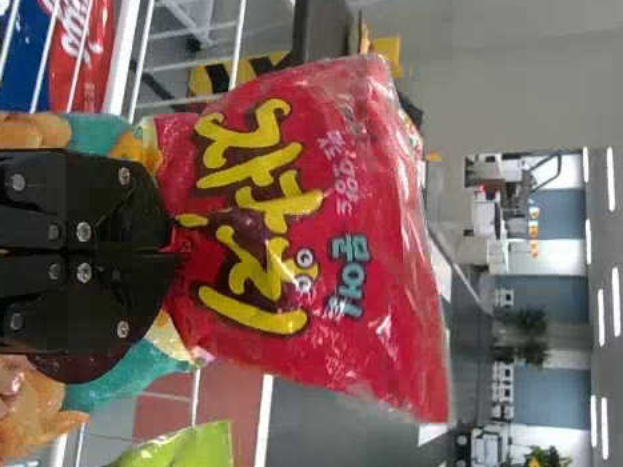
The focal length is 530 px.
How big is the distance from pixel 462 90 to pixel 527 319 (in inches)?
414.05

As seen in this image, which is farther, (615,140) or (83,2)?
(615,140)

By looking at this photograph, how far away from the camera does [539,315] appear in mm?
11087

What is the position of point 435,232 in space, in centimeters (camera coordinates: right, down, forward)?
(153.0, -0.7, 639.0)

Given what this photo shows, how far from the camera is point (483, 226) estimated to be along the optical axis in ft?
26.053

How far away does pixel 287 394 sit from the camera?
2.779m

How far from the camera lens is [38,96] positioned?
14.12 inches

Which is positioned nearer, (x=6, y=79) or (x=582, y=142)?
(x=6, y=79)

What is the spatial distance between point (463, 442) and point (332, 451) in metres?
5.297

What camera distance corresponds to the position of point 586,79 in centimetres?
166.1

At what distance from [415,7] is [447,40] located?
163mm

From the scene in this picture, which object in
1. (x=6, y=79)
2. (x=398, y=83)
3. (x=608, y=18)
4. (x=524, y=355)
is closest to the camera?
(x=6, y=79)

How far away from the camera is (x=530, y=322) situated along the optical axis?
437.90 inches

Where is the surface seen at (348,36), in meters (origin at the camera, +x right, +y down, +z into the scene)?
(0.100, -0.520, 1.397)

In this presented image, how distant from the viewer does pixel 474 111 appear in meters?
1.938

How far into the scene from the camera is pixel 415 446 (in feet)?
17.681

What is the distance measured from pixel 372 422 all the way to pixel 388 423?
0.457m

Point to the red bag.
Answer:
(306, 226)
